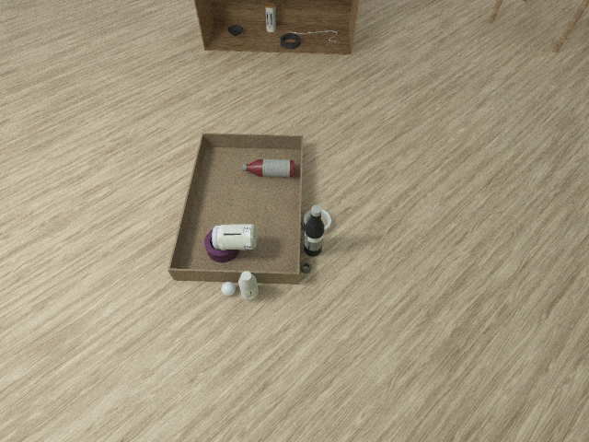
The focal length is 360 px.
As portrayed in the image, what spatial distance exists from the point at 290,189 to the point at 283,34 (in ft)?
3.369

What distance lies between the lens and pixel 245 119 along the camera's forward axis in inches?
62.82

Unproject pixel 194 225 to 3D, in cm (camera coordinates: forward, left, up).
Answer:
(128.1, 35.2, -1.5)

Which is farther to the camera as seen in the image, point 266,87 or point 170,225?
point 266,87

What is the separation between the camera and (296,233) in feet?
4.147

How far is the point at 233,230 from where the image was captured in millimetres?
1115

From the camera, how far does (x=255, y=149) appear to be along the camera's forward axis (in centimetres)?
148.9

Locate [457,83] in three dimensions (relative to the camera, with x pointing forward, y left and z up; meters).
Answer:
(1.744, -0.783, 0.659)

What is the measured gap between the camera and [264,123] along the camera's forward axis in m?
1.580

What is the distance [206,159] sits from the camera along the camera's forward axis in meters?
1.456

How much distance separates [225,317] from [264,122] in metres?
0.874

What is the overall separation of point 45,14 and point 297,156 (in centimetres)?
182.1

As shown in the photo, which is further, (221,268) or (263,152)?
(263,152)

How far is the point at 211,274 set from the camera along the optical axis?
1122 millimetres

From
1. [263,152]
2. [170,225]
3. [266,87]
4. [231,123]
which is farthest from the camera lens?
[266,87]

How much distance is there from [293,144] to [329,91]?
41.8 centimetres

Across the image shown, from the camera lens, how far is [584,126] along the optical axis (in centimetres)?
157.7

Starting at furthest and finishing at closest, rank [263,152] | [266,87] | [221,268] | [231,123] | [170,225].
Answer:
1. [266,87]
2. [231,123]
3. [263,152]
4. [170,225]
5. [221,268]

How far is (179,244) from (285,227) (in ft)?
1.185

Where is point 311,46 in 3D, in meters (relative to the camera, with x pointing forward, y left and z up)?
(1.905, -0.089, 0.913)

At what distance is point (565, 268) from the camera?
1196 mm

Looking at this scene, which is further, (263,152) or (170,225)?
(263,152)

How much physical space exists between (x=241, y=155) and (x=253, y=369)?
0.825 metres
